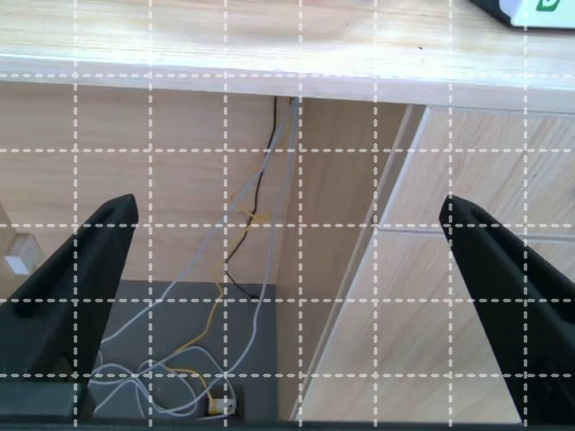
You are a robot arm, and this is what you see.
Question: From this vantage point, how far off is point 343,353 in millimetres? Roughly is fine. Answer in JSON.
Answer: {"estimate_mm": 538}

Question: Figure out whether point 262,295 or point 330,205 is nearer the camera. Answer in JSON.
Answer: {"estimate": "point 330,205"}

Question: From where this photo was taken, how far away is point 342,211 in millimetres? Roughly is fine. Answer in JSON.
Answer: {"estimate_mm": 487}

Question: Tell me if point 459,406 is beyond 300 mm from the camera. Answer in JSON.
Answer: {"estimate": true}

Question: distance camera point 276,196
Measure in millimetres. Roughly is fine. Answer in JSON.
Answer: {"estimate_mm": 996}

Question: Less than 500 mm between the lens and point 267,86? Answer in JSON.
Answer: {"estimate": true}

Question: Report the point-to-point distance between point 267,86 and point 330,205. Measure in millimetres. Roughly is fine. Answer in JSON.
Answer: {"estimate_mm": 330}

